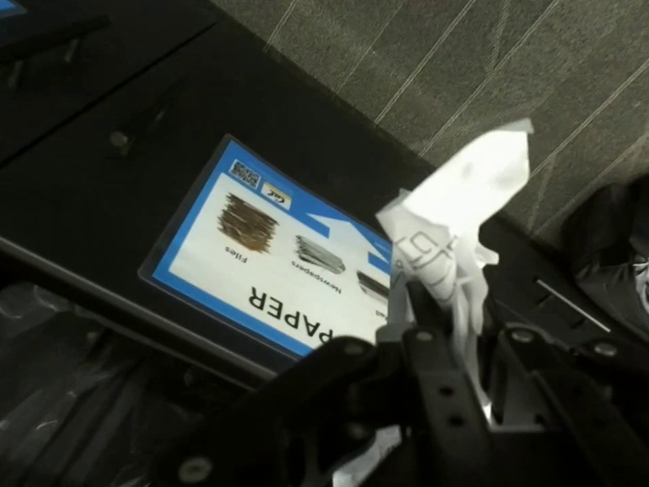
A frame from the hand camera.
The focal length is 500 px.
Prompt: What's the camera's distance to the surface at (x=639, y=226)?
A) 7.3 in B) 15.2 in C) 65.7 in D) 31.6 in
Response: D) 31.6 in

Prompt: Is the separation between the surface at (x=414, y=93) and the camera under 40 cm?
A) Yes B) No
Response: B) No

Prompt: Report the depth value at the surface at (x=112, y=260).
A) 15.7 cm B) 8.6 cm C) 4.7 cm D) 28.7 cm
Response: D) 28.7 cm

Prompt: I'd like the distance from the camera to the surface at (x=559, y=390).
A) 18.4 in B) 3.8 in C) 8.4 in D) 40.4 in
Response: B) 3.8 in

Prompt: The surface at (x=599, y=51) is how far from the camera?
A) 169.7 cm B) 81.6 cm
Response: B) 81.6 cm

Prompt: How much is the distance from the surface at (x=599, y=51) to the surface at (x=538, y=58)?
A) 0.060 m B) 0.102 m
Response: B) 0.102 m

